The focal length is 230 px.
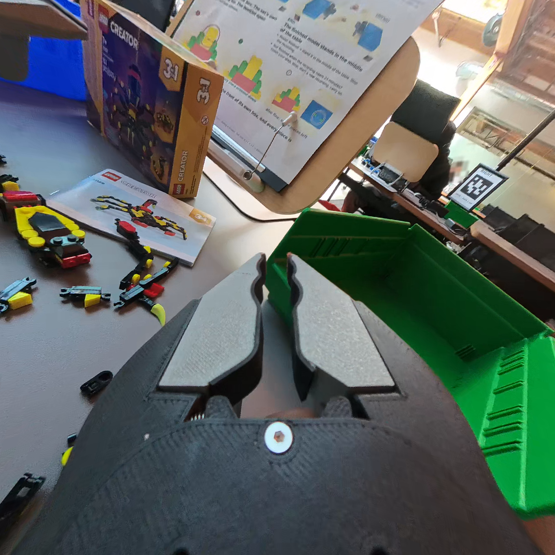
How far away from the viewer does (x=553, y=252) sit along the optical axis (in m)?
1.795

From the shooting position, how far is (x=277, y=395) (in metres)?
0.178

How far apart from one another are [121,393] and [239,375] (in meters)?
0.031

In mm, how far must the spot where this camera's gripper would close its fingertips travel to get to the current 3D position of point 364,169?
1642

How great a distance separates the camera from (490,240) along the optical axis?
1234mm

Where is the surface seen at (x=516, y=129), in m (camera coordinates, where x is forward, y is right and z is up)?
(4.553, 4.678, 2.903)

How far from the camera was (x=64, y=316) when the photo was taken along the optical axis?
5.94 inches

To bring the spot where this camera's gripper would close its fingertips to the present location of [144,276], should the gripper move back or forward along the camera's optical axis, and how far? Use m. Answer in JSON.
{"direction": "forward", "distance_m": 0.047}

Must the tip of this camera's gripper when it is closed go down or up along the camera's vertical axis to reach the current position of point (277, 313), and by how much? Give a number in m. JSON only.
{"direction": "down", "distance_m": 0.051}

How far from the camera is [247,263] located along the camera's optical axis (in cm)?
12.2

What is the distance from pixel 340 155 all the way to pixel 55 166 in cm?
30.6

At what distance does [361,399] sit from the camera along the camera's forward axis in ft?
0.201

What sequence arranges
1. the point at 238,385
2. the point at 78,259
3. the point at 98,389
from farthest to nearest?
the point at 78,259 > the point at 98,389 > the point at 238,385

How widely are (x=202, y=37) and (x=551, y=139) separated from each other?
21.820 ft

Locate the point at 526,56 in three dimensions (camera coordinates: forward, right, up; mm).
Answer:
(4257, 4552, 4045)

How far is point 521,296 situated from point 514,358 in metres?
1.564

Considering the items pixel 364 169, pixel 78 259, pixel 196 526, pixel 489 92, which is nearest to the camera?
pixel 196 526

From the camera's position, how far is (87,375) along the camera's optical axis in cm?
13.5

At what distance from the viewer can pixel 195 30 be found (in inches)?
12.69

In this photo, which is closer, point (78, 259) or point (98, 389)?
point (98, 389)

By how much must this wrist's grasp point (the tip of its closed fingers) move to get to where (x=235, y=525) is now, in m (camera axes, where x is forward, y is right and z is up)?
(-0.114, -0.007, -0.055)

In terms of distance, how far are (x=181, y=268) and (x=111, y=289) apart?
0.061m

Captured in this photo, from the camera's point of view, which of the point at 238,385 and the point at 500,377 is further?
the point at 500,377

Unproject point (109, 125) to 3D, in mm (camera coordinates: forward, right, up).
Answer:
(310, -223, 203)

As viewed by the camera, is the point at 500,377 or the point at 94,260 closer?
the point at 94,260

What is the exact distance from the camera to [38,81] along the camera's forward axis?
32.7cm

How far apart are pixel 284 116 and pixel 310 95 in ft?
0.121
